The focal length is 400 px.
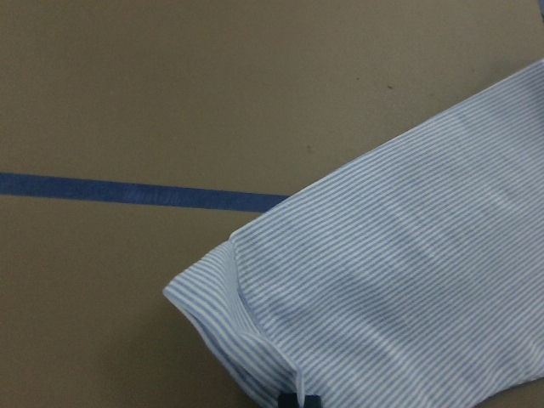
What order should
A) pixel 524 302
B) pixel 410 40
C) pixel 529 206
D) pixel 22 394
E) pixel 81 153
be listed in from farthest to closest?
pixel 410 40 → pixel 529 206 → pixel 524 302 → pixel 81 153 → pixel 22 394

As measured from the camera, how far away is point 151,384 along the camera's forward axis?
0.159 metres

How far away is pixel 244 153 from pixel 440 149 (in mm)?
115

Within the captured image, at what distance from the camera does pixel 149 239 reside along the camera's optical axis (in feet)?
0.583

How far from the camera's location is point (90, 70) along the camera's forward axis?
197mm

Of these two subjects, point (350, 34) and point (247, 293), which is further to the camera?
point (350, 34)

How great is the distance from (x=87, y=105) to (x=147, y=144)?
0.112ft

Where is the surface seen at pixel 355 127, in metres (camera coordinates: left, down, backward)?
(-0.047, -0.045, -0.225)

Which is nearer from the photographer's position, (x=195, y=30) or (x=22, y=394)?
(x=22, y=394)

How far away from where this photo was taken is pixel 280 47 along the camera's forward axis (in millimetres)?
230

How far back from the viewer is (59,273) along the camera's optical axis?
165mm

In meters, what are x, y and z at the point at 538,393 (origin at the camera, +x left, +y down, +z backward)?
(-0.134, 0.095, -0.198)

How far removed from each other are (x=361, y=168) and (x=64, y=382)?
0.167 metres

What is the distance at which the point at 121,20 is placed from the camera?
0.210 m

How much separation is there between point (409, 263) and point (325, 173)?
62 mm

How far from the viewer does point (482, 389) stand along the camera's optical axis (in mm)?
185

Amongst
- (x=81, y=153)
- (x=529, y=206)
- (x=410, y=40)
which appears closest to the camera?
(x=81, y=153)

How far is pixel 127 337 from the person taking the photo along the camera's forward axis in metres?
0.163

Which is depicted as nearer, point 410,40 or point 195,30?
point 195,30

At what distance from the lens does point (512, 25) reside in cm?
28.8

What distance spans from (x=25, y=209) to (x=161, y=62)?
0.098 meters

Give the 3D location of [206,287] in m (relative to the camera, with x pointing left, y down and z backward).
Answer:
(0.026, 0.033, -0.158)

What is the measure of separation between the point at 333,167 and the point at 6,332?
165mm
